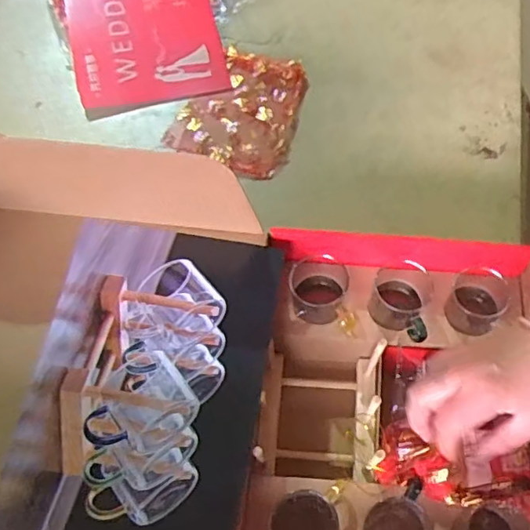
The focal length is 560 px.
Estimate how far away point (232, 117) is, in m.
0.749
